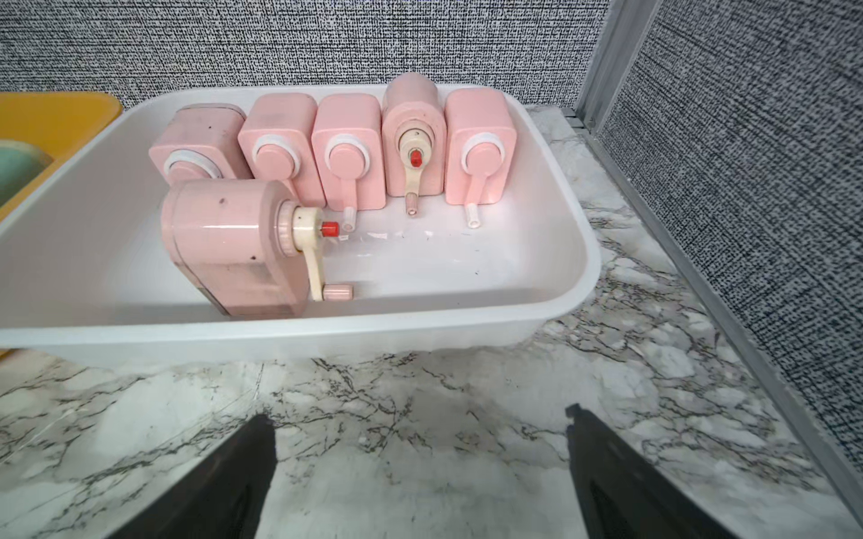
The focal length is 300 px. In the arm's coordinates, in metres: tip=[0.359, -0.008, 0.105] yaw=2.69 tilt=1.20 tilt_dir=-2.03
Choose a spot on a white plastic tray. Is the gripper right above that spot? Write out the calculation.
White plastic tray: pixel (100, 304)
Spot straight below the gripper: (419, 484)
Offset right in the picture ≈ -0.232 m
Offset up in the picture ≈ 0.096 m
Picture right, in the arm's axes = (cos(yaw), sin(yaw)) = (cos(2.69), sin(2.69)) = (-0.900, 0.436)
Picture up, in the arm's axes = (-sin(yaw), cos(yaw)) = (-0.436, -0.900)
Move = offset right * picture right + offset up * picture up = -0.232 * (-0.900, 0.436) + 0.096 * (-0.436, -0.900) = (0.167, -0.188) m
New position = tip + move = (0.359, -0.008) + (0.167, -0.188) = (0.526, -0.196) m
Length of the move = sqrt(0.167^2 + (-0.188)^2) = 0.251 m
Lined up (within 0.02 m)? 0.251 >= 0.02, so no
